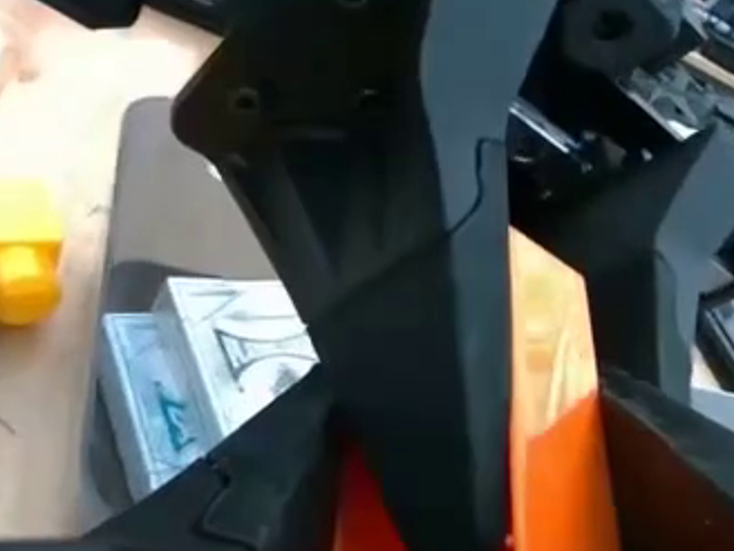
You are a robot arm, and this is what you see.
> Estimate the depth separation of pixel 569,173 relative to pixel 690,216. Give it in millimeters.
20 mm
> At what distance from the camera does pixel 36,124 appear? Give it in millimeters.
378 mm
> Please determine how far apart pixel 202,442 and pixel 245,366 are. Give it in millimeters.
31 mm
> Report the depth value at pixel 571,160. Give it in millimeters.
142 mm
